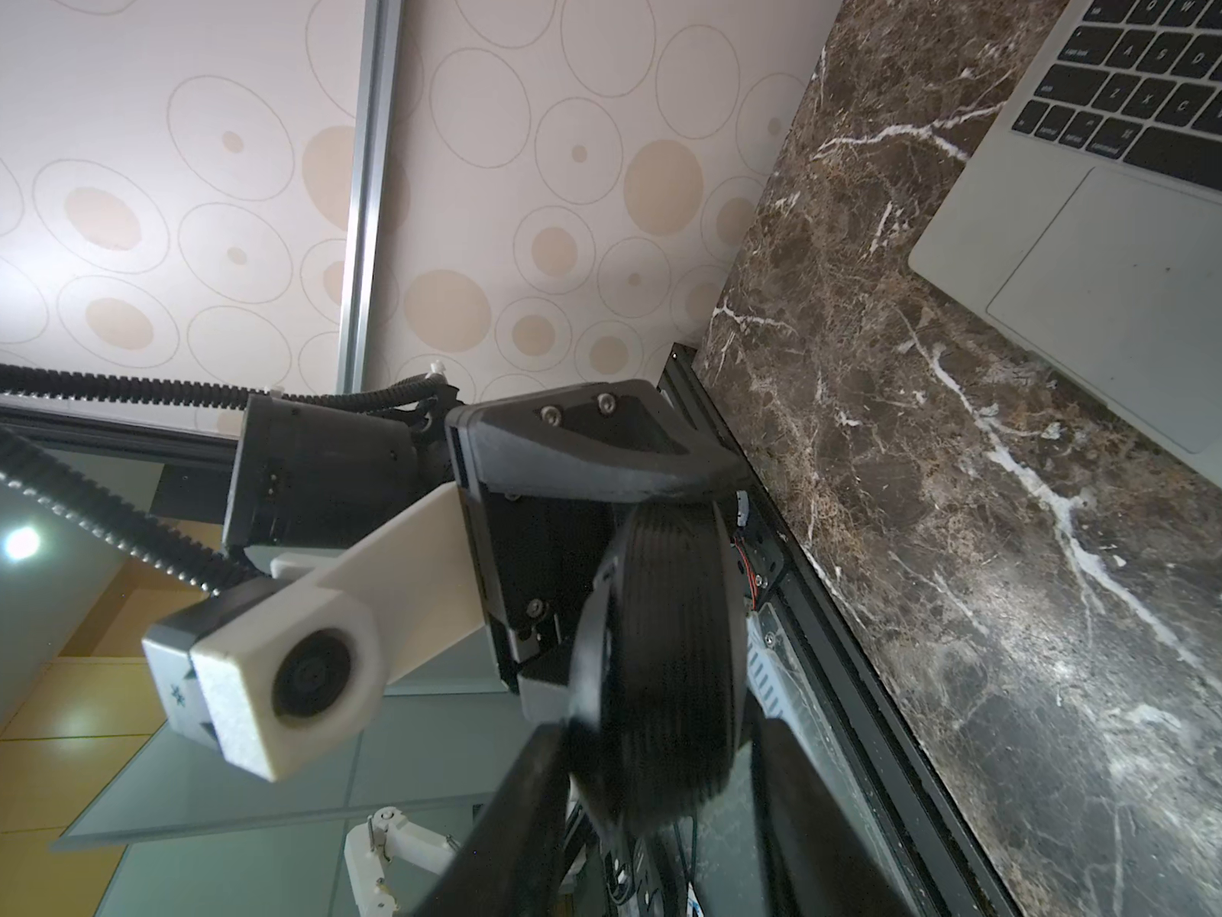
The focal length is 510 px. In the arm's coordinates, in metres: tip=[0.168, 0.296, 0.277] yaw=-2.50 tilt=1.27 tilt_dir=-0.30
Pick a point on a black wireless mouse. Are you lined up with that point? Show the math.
Black wireless mouse: at (667, 636)
Going straight down, the gripper lands at: (707, 747)
Offset right in the picture ~ -0.001 m
Offset up in the picture ~ 0.018 m
Picture right, in the arm's axes = (cos(yaw), sin(yaw)) = (cos(-2.50), sin(-2.50)) = (-0.801, -0.598)
Picture up, in the arm's axes = (-sin(yaw), cos(yaw)) = (0.598, -0.801)
Move = offset right * picture right + offset up * picture up = -0.001 * (-0.801, -0.598) + 0.018 * (0.598, -0.801) = (0.012, -0.014) m
New position = tip + move = (0.168, 0.296) + (0.012, -0.014) = (0.180, 0.282) m
Distance to move = sqrt(0.012**2 + (-0.014)**2) = 0.018 m
Lined up (within 0.02 m)? 0.018 < 0.02, so yes
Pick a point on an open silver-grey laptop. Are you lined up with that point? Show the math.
Open silver-grey laptop: at (1161, 301)
Going straight down, the gripper lands at: (707, 747)
Offset right in the picture ~ 0.032 m
Offset up in the picture ~ 0.173 m
Picture right, in the arm's axes = (cos(yaw), sin(yaw)) = (cos(-2.50), sin(-2.50)) = (-0.801, -0.598)
Picture up, in the arm's axes = (-sin(yaw), cos(yaw)) = (0.598, -0.801)
Move = offset right * picture right + offset up * picture up = 0.032 * (-0.801, -0.598) + 0.173 * (0.598, -0.801) = (0.078, -0.158) m
New position = tip + move = (0.168, 0.296) + (0.078, -0.158) = (0.246, 0.138) m
Distance to move = sqrt(0.078**2 + (-0.158)**2) = 0.176 m
Lined up (within 0.02 m)? 0.176 >= 0.02, so no
